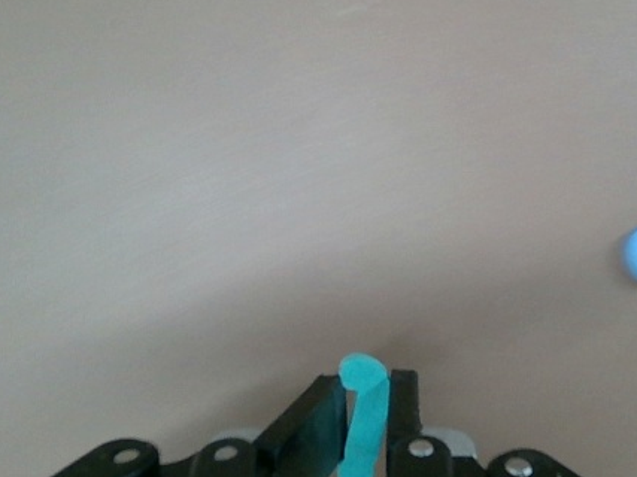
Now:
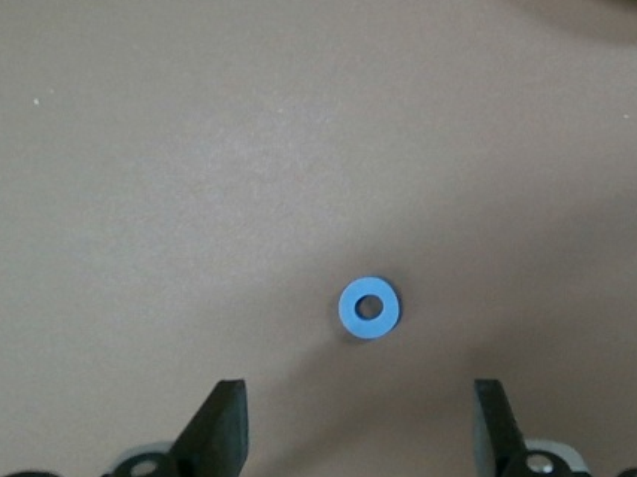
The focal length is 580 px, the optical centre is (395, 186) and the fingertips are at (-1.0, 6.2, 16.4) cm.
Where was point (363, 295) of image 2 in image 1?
out of view
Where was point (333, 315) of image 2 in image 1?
[618, 257]
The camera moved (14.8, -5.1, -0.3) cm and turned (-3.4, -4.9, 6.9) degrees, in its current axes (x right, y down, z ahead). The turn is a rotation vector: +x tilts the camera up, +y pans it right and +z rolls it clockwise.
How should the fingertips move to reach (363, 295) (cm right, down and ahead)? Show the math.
In image 1: out of view, so can't triangulate
Depth ≈ 23.6 cm
Right of the camera = (x - centre x) × depth / focal length = (363 - 395) × 23.6 / 580 = -1.3 cm
Down from the camera = (y - centre y) × depth / focal length = (295 - 186) × 23.6 / 580 = 4.4 cm
From the fingertips = (right, down, depth) - fingertips = (-1.3, 4.4, 23.6) - (-1.0, 6.2, 16.4) = (-0.3, -1.8, 7.2) cm
Between the fingers? no
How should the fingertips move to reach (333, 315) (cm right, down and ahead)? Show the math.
In image 1: (618, 257)
Lens distortion: small
Corrected for the turn = (618, 257) rotated by (3.4, 4.9, -6.9) degrees = (681, 193)
Shift in x = 681 - 333 = 348 px
Pixels from centre = 681 - 395 = 286 px
Depth = (focal length × move right - pixels from centre × move ahead) / shift = (580 × 14.8 - 286 × (-0.3)) / 348 = (8584 - (-85.8)) / 348 = 8669.8 / 348 = 24.9 cm
Right of the camera = (x - centre x) × depth / focal length = (333 - 395) × 24.9 / 580 = -2.7 cm
Down from the camera = (y - centre y) × depth / focal length = (315 - 186) × 24.9 / 580 = 5.5 cm
From the fingertips = (right, down, depth) - fingertips = (-2.7, 5.5, 24.9) - (-1.0, 6.2, 16.4) = (-1.7, -0.7, 8.5) cm
Between the fingers? no
